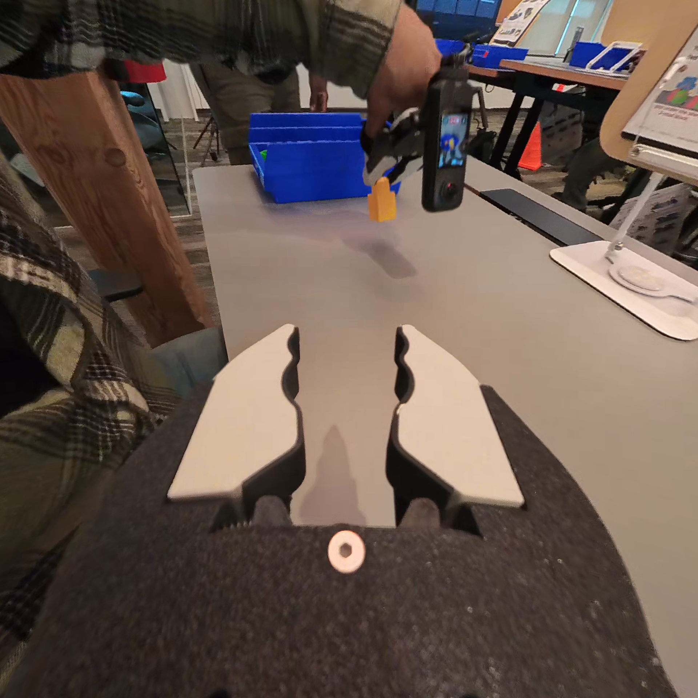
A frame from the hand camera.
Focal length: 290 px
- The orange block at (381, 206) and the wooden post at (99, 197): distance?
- about 64 centimetres
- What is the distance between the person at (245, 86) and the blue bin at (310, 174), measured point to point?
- about 83 centimetres
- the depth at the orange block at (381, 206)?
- about 44 centimetres
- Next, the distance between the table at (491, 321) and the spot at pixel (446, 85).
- about 25 centimetres
